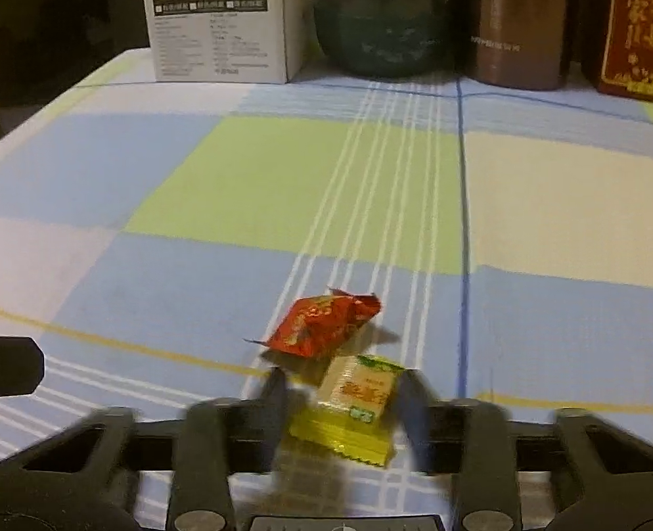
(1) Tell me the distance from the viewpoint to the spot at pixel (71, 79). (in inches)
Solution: About 25.0 in.
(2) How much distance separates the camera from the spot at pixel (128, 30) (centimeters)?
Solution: Close to 58.2 cm.
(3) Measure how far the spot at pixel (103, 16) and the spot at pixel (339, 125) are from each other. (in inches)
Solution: They're about 18.2 in apart.
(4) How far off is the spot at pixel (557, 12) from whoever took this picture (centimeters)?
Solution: Depth: 34.1 cm.
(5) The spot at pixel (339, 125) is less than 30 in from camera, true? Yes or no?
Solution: yes
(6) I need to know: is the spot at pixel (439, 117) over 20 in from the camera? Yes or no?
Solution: no
